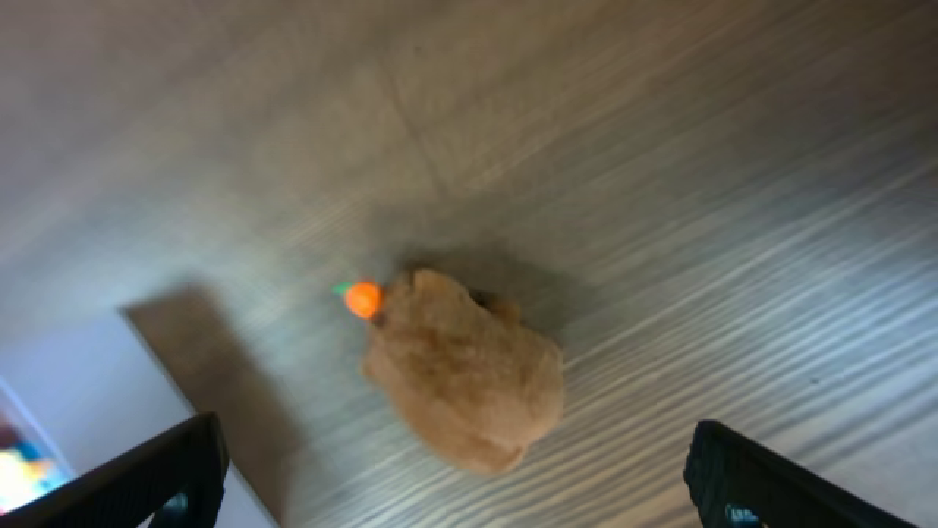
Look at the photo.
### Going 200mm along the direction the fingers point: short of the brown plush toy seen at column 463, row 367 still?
No

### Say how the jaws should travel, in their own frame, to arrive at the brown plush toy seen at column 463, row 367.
Left by 1mm, down by 62mm and forward by 105mm

